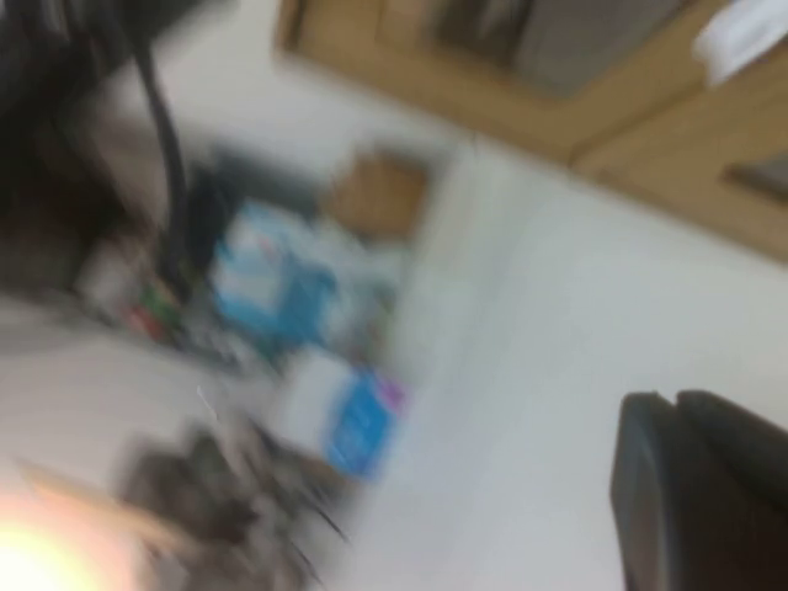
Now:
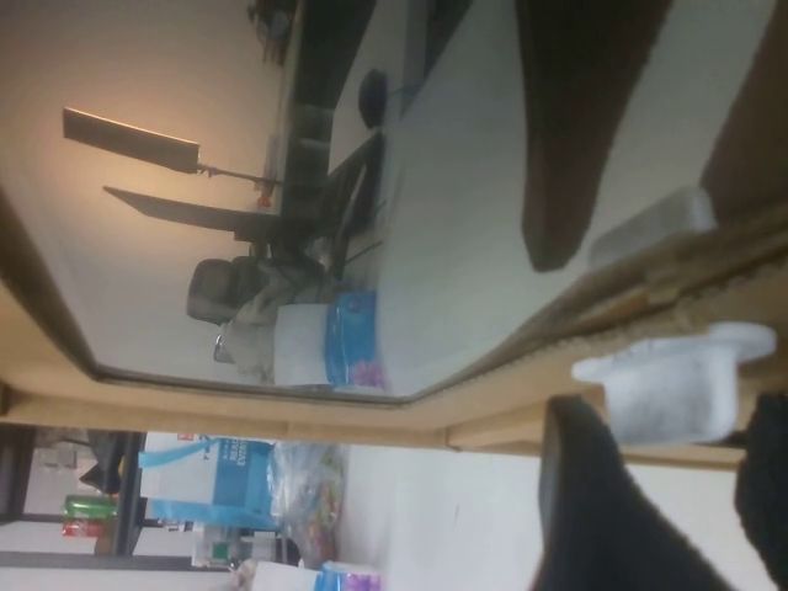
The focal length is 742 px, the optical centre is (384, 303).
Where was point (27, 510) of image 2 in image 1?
[85, 299]
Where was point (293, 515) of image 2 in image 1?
[342, 341]
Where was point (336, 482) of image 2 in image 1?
[384, 323]
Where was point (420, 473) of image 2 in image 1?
[471, 315]
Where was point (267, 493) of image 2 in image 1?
[320, 318]
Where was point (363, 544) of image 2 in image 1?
[398, 375]
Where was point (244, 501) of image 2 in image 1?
[298, 320]
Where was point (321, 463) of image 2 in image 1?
[376, 304]
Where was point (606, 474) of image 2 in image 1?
on the gripper
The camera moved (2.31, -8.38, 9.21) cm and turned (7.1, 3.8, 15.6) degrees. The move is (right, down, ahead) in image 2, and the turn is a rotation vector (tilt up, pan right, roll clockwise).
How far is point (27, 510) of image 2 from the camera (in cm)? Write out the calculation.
Match in image 1: (85, 299)
Lens distortion: small
With the camera's turn undone = (85, 299) rotated by (-7.1, -3.8, -15.6) degrees = (45, 483)
Parallax in y = 483 - 510 = -27 px
Pixels from centre = 483 - 303 = 180 px
Depth = (focal length * move down - pixels from centre * move ahead) / parallax = (742 * (-8.38) - 180 * 9.21) / (-27) = (-6217.96 - 1657.8) / (-27) = -7875.76 / (-27) = 291.7 cm
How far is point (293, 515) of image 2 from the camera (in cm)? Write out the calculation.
Match in image 1: (342, 341)
Lens distortion: small
With the camera's turn undone = (342, 341) rotated by (-7.1, -3.8, -15.6) degrees = (317, 451)
Parallax in y = 451 - 515 = -64 px
Pixels from centre = 451 - 303 = 148 px
Depth = (focal length * move down - pixels from centre * move ahead) / parallax = (742 * (-8.38) - 148 * 9.21) / (-64) = (-6217.96 - 1363.08) / (-64) = -7581.04 / (-64) = 118.5 cm
